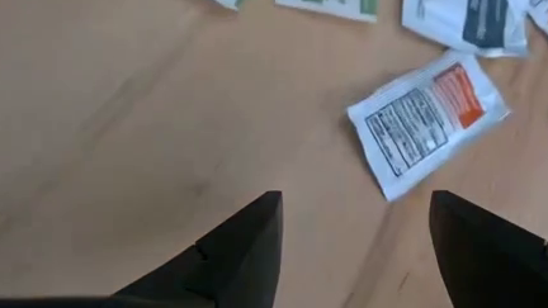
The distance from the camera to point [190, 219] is 11.0 cm.
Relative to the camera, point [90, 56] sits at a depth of 11.2 cm.
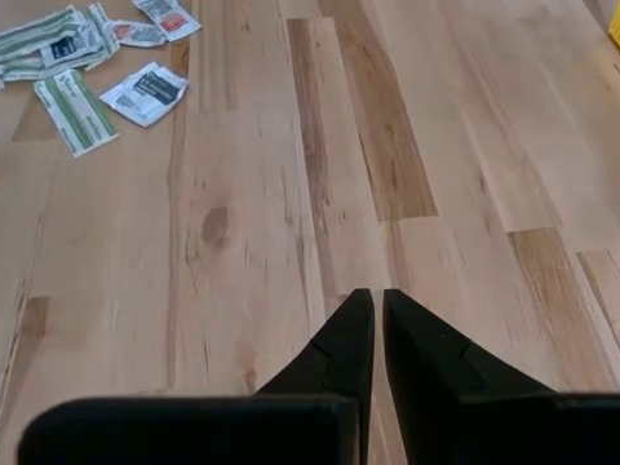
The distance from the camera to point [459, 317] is 25.1 cm.
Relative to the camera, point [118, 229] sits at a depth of 28.4 cm.
